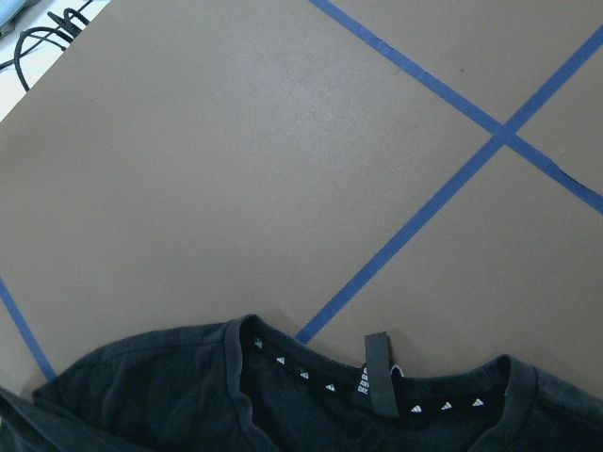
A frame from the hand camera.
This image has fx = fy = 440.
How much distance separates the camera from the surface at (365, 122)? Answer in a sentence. The surface at (365, 122) appears at a camera distance of 34.6 centimetres.
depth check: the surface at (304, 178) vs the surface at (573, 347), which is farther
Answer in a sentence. Seen from the camera, of the surface at (304, 178) and the surface at (573, 347) the further one is the surface at (304, 178).
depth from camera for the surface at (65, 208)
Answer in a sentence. The camera sees the surface at (65, 208) at a depth of 41.6 centimetres.
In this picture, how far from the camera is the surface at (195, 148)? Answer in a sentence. Relative to the camera, the surface at (195, 148) sits at a depth of 38.9 centimetres.
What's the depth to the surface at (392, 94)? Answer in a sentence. The distance from the camera to the surface at (392, 94) is 34.5 centimetres.
